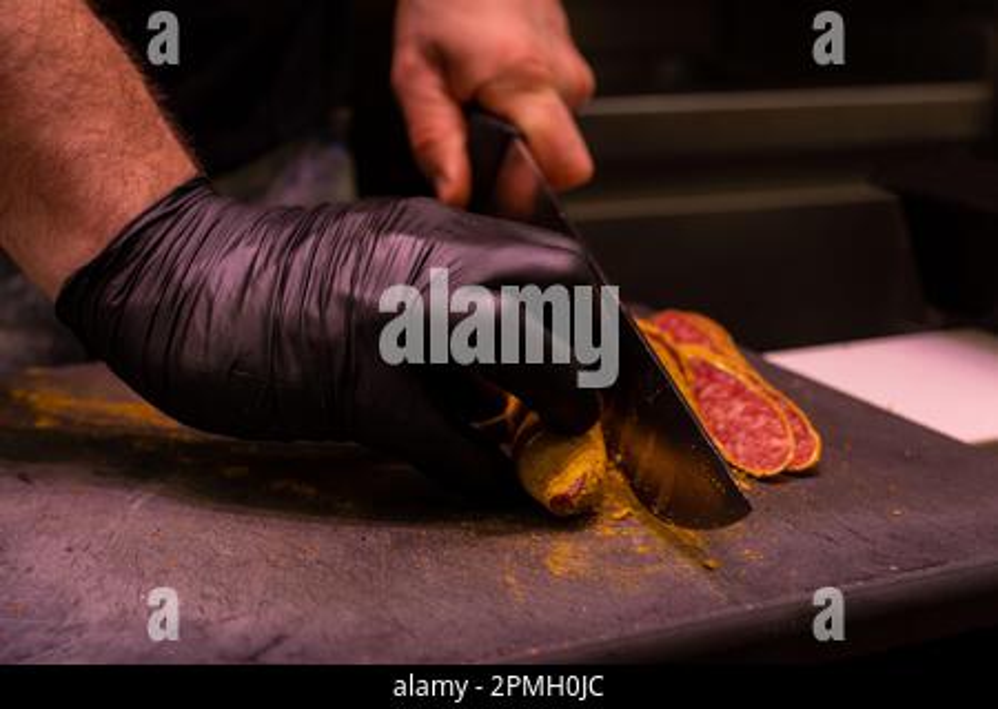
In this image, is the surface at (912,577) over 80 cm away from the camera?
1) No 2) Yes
1
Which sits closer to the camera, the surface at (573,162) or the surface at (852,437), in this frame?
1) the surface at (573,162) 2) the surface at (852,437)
2
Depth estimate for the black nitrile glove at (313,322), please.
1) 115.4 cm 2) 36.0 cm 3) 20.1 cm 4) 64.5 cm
4
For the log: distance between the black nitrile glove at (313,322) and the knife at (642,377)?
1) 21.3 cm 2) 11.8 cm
2
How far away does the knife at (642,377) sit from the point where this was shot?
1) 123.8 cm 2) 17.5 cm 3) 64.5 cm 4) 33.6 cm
3
